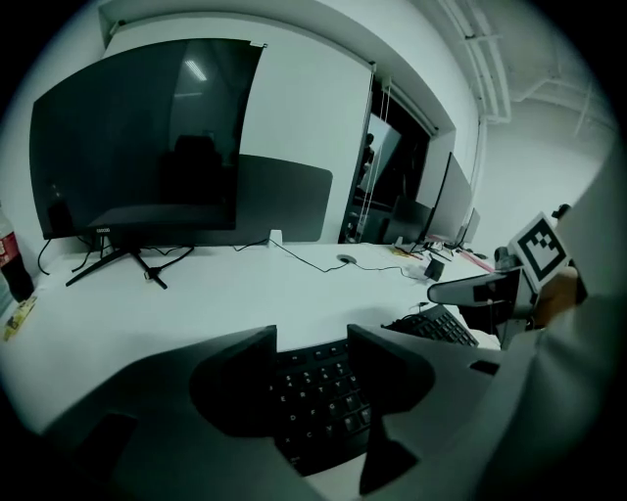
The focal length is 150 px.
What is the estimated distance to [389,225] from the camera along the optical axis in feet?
2.10

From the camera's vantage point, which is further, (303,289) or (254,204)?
(254,204)

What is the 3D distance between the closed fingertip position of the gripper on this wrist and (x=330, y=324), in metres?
0.14

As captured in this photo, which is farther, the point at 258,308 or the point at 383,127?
the point at 383,127

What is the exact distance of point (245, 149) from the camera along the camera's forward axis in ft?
1.47

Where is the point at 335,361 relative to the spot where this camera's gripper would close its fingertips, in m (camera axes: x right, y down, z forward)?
(0.019, 0.077, 0.040)

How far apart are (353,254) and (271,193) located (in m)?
0.34

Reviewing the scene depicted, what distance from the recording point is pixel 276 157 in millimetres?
509

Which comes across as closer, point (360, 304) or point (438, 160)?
point (360, 304)

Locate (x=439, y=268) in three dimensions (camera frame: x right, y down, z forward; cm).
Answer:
(40.5, 5.4, 38.6)

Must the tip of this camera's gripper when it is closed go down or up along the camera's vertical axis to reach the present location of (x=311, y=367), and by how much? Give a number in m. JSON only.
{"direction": "down", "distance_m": 0.076}

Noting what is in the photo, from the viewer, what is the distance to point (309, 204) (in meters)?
0.44

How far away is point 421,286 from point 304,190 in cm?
46.2

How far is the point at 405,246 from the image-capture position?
753mm

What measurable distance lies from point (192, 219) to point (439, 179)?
1.59 metres

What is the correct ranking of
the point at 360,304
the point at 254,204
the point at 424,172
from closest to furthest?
1. the point at 360,304
2. the point at 254,204
3. the point at 424,172

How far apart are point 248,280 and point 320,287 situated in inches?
6.19

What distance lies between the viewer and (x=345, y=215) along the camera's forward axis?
2.805 feet

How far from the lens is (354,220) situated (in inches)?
37.76

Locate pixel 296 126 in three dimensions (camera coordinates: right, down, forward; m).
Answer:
(-0.063, -0.498, 0.484)

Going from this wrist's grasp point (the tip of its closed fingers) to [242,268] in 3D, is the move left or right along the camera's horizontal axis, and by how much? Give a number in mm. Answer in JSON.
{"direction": "left", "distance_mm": 172}

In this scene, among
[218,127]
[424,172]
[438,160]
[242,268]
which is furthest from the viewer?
[424,172]

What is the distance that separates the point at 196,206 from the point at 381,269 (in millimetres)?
510

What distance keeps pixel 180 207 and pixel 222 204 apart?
0.08 metres

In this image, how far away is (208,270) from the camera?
0.29m

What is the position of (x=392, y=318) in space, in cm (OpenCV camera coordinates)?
(16.1, 13.5, 26.3)

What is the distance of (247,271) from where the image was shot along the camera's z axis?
1.058 feet
